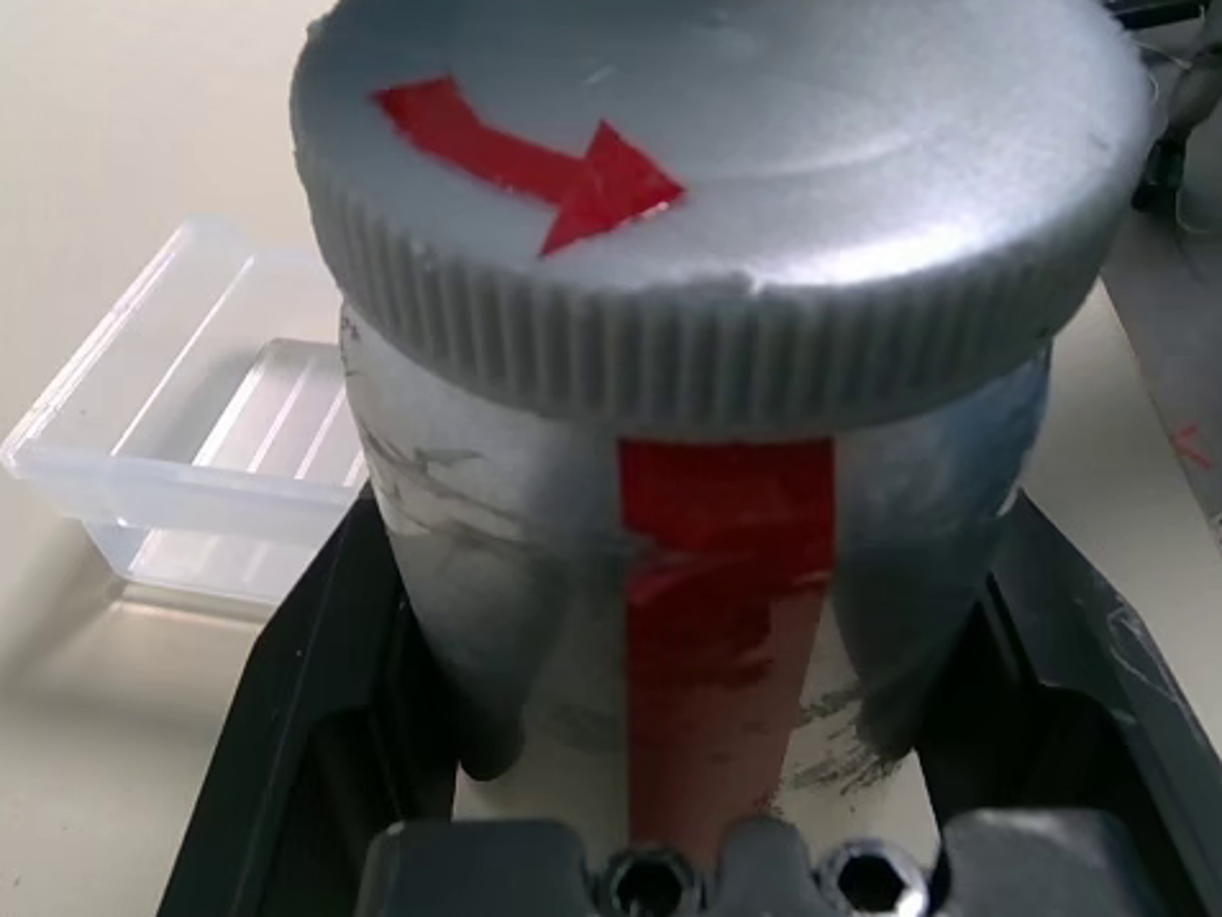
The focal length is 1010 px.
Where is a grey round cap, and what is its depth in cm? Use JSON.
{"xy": [859, 124], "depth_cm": 6.1}
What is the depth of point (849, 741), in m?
0.08
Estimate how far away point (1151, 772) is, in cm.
7.0
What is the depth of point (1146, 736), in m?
0.07
